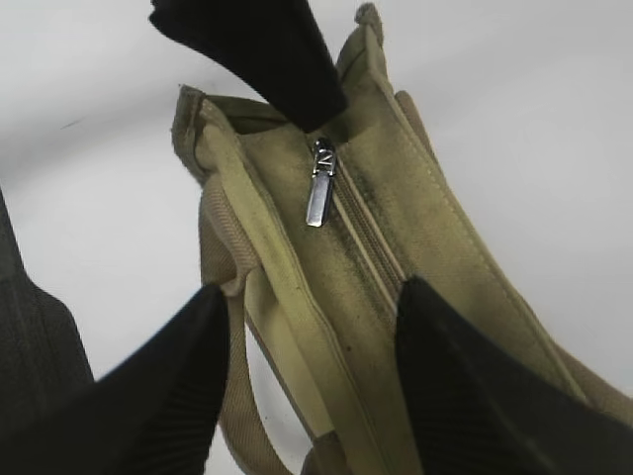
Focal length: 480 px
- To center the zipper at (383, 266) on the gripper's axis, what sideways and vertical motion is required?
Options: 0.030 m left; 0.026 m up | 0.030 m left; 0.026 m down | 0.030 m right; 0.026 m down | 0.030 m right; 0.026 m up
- 0.030 m right; 0.026 m down
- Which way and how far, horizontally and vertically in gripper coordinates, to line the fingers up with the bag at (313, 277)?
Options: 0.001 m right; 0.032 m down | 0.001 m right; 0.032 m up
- 0.001 m right; 0.032 m down
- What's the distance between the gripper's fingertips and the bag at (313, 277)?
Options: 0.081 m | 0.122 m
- 0.081 m
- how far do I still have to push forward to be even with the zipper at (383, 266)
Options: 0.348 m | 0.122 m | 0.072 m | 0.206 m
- 0.072 m
